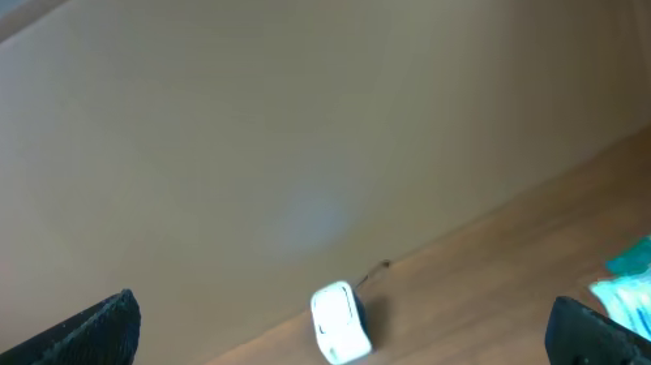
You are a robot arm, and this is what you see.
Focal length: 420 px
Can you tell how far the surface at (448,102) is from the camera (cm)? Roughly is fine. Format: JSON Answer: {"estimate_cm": 77}
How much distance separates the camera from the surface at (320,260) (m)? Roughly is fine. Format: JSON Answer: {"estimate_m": 0.92}
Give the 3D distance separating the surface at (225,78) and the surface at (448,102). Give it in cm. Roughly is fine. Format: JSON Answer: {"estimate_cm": 40}
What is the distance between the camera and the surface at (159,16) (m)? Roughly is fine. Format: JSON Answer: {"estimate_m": 0.67}
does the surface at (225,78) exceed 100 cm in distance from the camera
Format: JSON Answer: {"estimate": false}
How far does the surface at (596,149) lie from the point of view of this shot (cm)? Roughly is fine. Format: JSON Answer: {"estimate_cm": 85}
